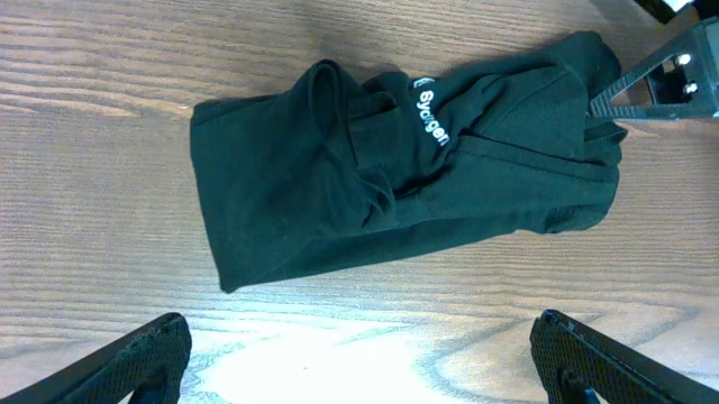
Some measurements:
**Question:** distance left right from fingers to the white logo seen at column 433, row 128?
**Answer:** 6.3 centimetres right.

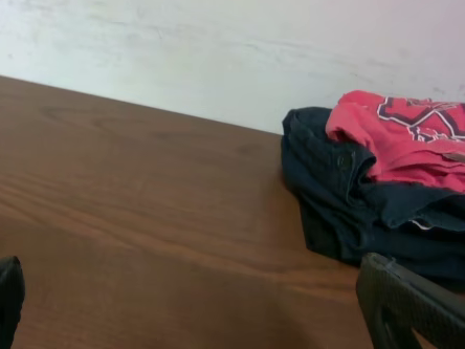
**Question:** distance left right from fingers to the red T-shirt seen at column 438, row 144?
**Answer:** 24.7 centimetres right.

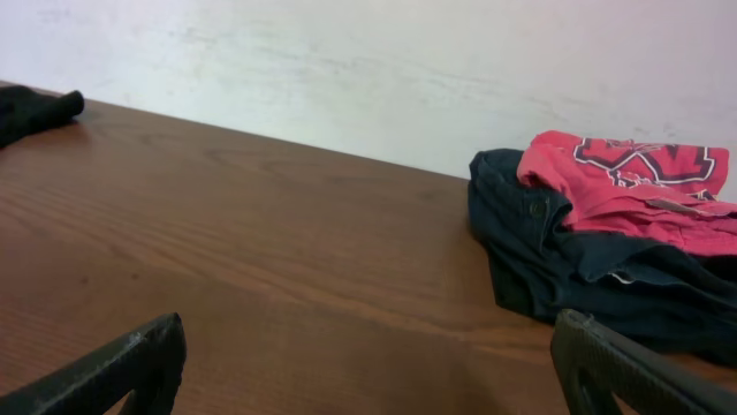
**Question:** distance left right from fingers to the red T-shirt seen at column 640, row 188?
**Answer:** 24.8 centimetres right.

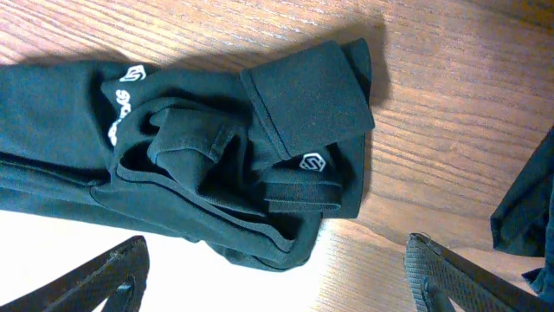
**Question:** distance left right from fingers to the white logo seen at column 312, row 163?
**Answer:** 2.8 centimetres right.

